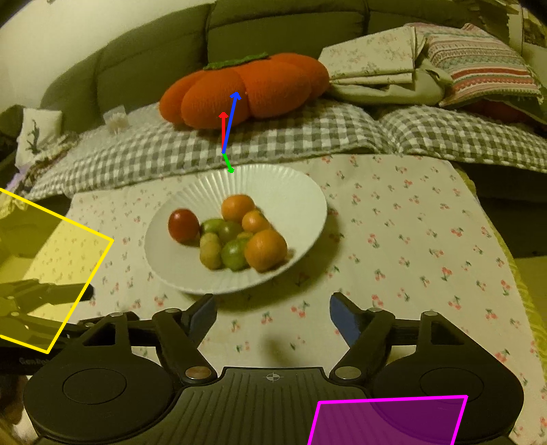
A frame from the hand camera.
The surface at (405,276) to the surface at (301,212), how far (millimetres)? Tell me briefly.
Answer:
Around 132 millimeters.
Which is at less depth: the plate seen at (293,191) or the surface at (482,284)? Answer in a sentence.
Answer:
It looks like the surface at (482,284) is nearer.
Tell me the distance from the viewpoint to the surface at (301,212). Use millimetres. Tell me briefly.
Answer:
Roughly 282 millimeters from the viewpoint.
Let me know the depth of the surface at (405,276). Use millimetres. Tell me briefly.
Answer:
About 228 millimeters.
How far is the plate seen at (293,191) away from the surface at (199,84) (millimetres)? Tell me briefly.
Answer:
289 millimeters or so.
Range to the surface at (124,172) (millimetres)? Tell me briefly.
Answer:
Depth: 454 millimeters.
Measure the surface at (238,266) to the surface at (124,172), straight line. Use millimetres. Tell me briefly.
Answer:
Around 390 millimeters.
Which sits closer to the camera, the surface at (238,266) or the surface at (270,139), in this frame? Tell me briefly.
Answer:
The surface at (238,266).
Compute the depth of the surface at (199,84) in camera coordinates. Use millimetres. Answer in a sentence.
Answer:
It's roughly 392 millimeters from the lens.
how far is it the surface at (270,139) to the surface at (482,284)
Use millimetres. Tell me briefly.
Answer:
Close to 380 millimeters.
